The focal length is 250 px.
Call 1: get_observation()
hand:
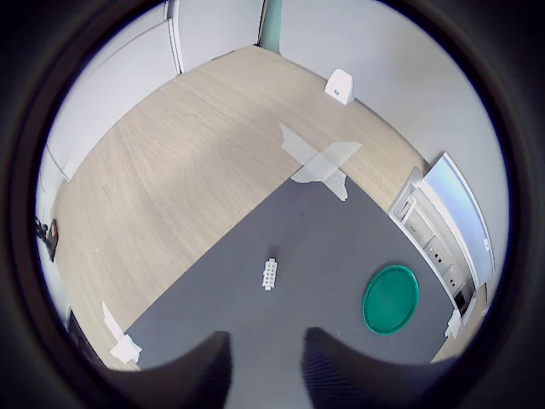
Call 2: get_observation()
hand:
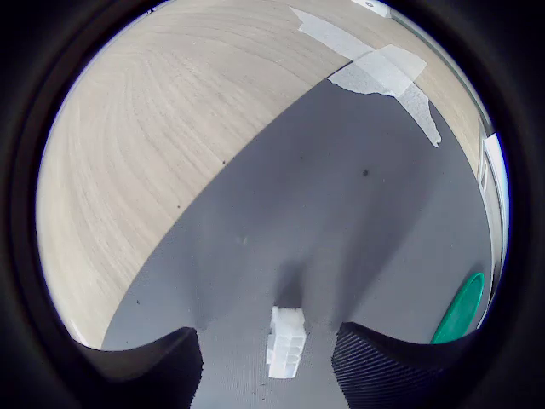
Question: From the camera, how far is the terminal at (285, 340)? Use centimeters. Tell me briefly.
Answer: Roughly 6.7 cm.

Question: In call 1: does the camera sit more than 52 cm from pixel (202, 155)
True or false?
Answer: False

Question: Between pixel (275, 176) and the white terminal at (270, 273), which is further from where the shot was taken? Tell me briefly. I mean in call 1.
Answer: Pixel (275, 176) is deeper.

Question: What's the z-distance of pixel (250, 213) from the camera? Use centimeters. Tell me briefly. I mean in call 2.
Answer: Pixel (250, 213) sits about 9.0 cm away.

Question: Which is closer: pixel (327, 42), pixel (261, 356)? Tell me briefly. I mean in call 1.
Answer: Pixel (261, 356) sits closer.

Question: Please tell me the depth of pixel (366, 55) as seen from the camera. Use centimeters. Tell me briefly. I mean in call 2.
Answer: Close to 9.3 cm.

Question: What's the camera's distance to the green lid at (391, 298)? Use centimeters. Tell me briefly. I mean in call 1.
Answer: Its depth is about 22.8 cm.

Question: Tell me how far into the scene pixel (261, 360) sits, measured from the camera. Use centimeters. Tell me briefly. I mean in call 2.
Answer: 8.8 cm, roughly.

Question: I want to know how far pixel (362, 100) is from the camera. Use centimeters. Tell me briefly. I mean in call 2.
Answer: The depth is 9.2 cm.

